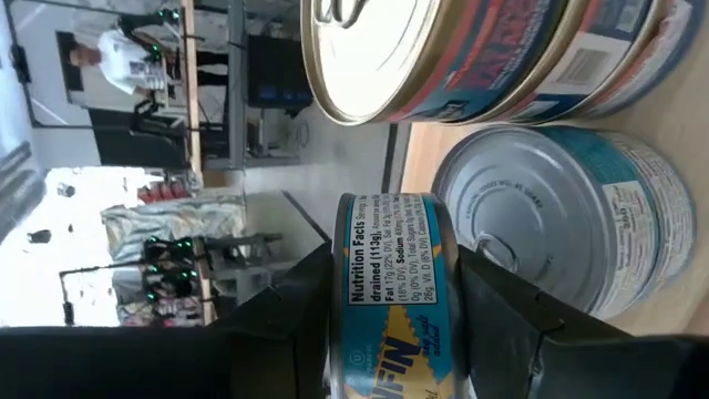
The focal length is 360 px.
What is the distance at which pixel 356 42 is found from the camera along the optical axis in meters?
0.107

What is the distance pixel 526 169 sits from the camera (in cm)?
12.2

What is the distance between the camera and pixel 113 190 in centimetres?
389.9

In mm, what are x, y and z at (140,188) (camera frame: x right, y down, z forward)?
(-2467, -159, 4035)

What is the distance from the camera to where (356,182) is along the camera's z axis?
225.3 cm

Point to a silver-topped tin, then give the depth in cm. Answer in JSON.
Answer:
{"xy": [554, 222], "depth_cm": 11.4}

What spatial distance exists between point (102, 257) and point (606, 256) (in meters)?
4.549

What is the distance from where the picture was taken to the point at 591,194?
0.344 feet

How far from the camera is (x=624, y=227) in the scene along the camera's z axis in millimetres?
105

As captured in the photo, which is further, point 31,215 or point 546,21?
point 31,215

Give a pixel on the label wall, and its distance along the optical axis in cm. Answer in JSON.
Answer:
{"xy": [388, 255], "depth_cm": 9.3}

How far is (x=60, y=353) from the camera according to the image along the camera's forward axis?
0.115 feet

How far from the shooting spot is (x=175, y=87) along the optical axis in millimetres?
2757

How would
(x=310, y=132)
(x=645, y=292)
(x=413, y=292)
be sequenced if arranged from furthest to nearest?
(x=310, y=132), (x=645, y=292), (x=413, y=292)

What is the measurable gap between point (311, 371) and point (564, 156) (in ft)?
0.316

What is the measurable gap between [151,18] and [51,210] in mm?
2324

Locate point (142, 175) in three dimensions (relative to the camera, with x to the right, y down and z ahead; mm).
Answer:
(-2439, -309, 4030)

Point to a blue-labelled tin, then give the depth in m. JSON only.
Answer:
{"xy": [390, 288], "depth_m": 0.087}

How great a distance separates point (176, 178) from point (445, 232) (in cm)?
463.1

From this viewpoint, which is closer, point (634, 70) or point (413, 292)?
point (413, 292)
